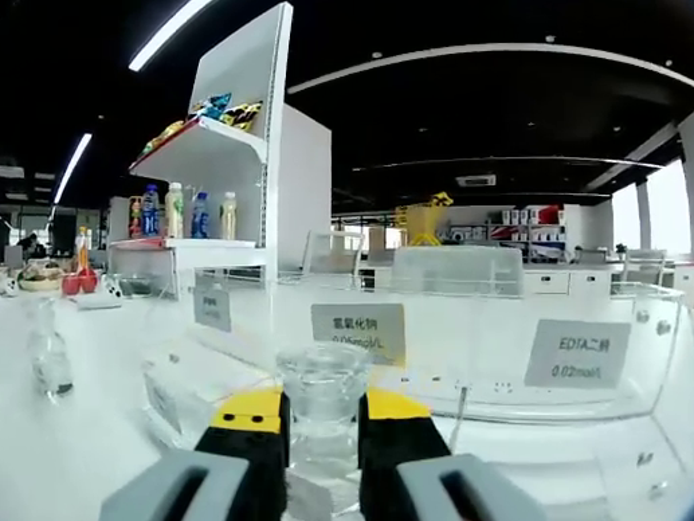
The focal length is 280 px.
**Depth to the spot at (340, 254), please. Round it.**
Approx. 1.96 meters.

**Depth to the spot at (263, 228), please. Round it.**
Approx. 0.93 meters.

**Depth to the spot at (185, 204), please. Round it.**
Approx. 1.13 meters.

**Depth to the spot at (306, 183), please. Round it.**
Approx. 3.18 meters.

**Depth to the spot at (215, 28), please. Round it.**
Approx. 1.63 meters.

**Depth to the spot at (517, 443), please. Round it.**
Approx. 0.15 meters.

